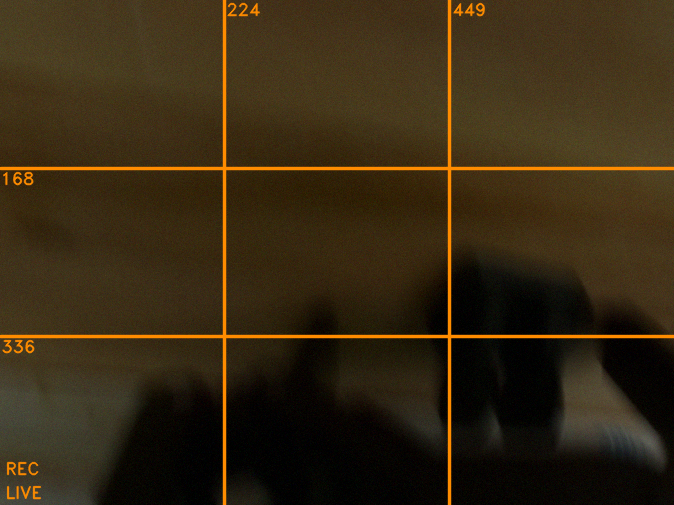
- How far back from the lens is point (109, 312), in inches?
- 6.1 inches
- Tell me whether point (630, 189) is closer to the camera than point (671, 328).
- yes
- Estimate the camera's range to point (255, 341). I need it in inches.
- 6.3 inches
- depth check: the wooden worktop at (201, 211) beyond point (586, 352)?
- no
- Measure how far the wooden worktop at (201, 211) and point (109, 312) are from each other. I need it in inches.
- 1.9 inches
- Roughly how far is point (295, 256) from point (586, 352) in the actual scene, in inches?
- 3.9 inches
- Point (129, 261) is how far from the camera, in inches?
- 5.6 inches
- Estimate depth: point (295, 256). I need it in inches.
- 5.5 inches
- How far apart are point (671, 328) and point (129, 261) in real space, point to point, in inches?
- 6.3 inches
